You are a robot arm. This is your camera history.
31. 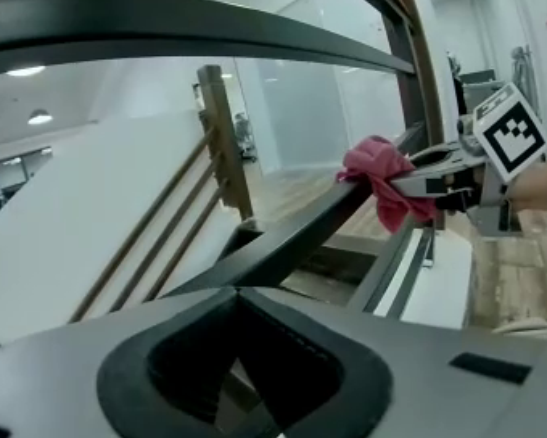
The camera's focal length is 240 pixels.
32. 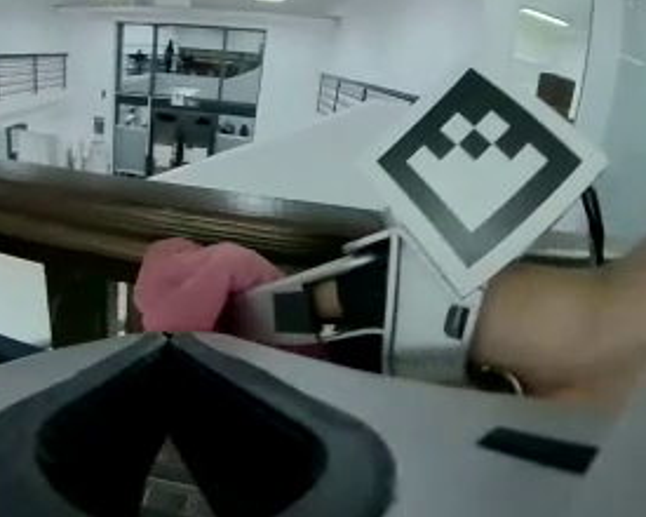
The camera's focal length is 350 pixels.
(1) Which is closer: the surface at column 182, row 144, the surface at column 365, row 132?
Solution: The surface at column 365, row 132 is the nearer one.
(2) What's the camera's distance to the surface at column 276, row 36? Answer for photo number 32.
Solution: Close to 7.44 m.
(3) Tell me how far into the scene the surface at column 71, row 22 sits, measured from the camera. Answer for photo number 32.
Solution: It's roughly 6.12 m from the lens.
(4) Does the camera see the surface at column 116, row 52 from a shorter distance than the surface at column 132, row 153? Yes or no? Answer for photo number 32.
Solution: yes
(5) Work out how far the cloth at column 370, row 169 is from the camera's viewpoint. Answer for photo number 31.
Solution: Looks like 0.30 m.
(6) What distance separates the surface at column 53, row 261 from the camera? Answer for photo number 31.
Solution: About 1.19 m.
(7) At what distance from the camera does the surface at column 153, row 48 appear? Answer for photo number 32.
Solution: The depth is 7.29 m.
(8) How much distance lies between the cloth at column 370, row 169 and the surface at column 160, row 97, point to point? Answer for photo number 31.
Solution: Approximately 3.39 m.
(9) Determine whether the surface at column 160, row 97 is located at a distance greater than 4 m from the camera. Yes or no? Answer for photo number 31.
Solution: no
